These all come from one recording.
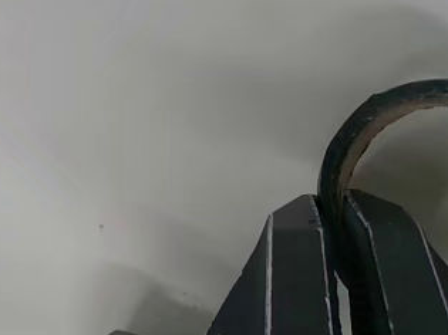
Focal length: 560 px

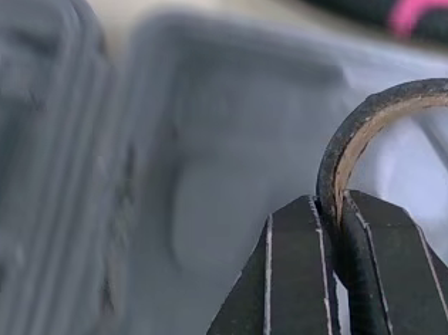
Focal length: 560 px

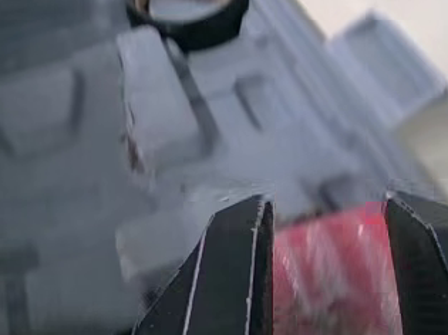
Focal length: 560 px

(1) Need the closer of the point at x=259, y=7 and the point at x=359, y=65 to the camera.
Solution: The point at x=359, y=65.
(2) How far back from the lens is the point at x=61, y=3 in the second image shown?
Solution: 15.2 centimeters.
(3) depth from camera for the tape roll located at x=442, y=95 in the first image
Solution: 9.0 centimeters.
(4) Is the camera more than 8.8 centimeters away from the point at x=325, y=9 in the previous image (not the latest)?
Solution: Yes.
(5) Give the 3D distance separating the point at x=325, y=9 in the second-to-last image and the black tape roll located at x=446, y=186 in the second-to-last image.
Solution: 6.0 centimeters.
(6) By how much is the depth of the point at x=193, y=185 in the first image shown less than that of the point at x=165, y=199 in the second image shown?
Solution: 4.5 centimeters.
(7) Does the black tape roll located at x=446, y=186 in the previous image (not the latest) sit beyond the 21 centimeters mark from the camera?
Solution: No.
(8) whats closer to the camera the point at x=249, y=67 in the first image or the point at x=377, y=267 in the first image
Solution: The point at x=377, y=267 in the first image.
